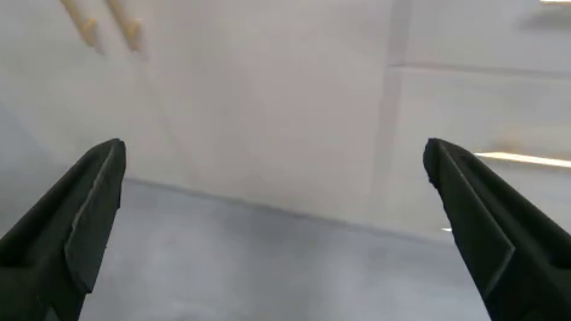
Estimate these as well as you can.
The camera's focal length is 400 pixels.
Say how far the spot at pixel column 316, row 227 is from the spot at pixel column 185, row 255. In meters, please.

As the crow flies, the spot at pixel column 316, row 227 to the spot at pixel column 185, row 255 is 0.343 m.

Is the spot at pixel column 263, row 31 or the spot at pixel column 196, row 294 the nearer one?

Between the spot at pixel column 263, row 31 and the spot at pixel column 196, row 294, the lens is nearest to the spot at pixel column 263, row 31.

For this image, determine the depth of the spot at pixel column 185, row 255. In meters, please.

The distance from the camera to the spot at pixel column 185, row 255 is 1.000 m.

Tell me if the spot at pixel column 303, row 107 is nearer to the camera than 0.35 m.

no

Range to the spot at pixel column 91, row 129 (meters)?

The camera sees the spot at pixel column 91, row 129 at a depth of 0.858 m.

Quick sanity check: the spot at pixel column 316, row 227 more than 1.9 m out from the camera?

no

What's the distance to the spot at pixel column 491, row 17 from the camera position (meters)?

The camera's distance to the spot at pixel column 491, row 17 comes out to 0.447 m.

